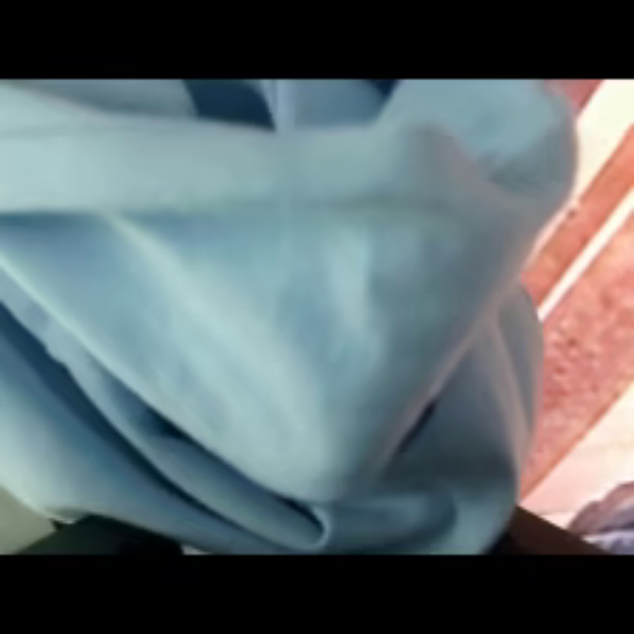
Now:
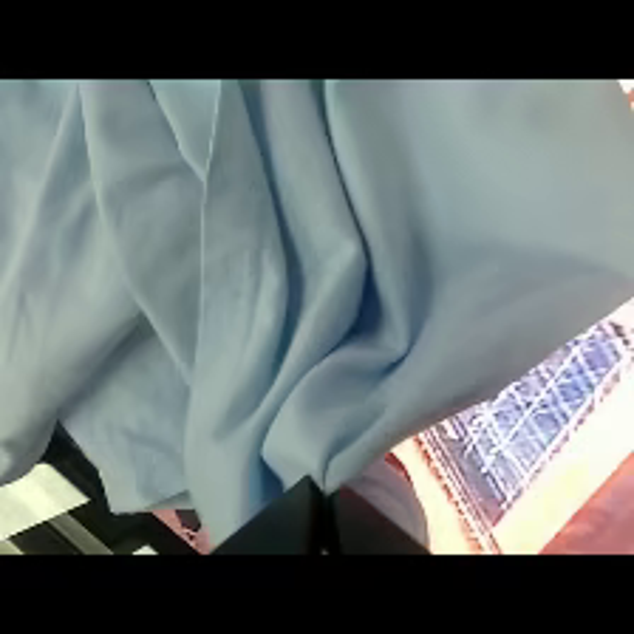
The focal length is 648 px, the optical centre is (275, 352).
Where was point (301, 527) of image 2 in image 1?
on the gripper
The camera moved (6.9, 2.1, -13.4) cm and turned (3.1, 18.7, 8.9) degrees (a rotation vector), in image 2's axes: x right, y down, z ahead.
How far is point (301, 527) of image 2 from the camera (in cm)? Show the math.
Match in image 1: it moves with the camera, so can't triangulate
Depth by eye ≈ 12.8 cm
